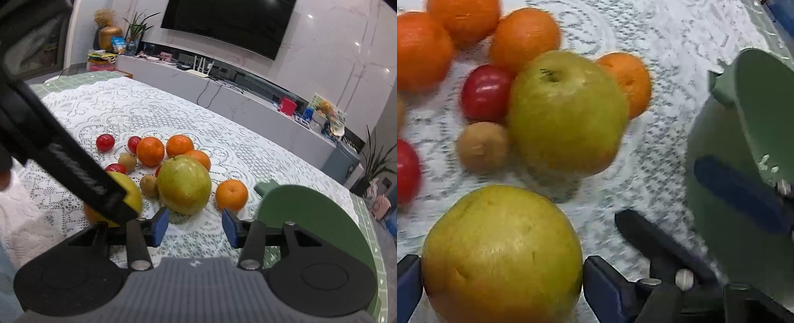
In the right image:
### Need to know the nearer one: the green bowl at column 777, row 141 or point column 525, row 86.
point column 525, row 86

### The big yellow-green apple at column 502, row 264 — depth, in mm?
about 114 mm

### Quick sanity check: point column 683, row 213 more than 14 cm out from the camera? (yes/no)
yes

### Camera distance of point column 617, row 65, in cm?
about 25.9 cm

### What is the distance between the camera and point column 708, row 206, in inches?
about 10.1 in

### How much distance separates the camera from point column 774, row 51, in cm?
about 57.3 cm

